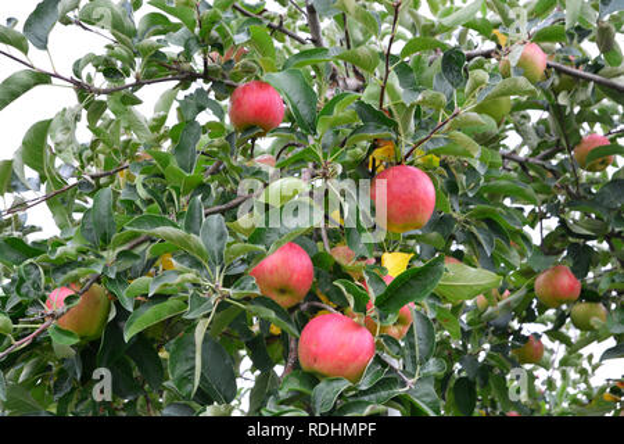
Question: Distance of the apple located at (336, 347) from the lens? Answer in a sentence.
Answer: The depth of the apple located at (336, 347) is 0.99 m.

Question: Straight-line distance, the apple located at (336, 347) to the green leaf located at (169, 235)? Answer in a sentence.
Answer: The vector from the apple located at (336, 347) to the green leaf located at (169, 235) has a length of 0.19 m.

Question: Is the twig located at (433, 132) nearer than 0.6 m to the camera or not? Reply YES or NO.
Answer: NO

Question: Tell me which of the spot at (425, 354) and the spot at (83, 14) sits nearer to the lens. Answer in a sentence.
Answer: Between the spot at (425, 354) and the spot at (83, 14), the one more in the foreground is the spot at (425, 354).

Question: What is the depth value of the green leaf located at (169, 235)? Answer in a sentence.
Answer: The estimated depth of the green leaf located at (169, 235) from the camera is 0.97 m.

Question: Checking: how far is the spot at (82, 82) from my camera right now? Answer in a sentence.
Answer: The spot at (82, 82) appears at a camera distance of 1.22 m.

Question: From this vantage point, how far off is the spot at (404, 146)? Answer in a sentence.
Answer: The camera sees the spot at (404, 146) at a depth of 1.09 m.

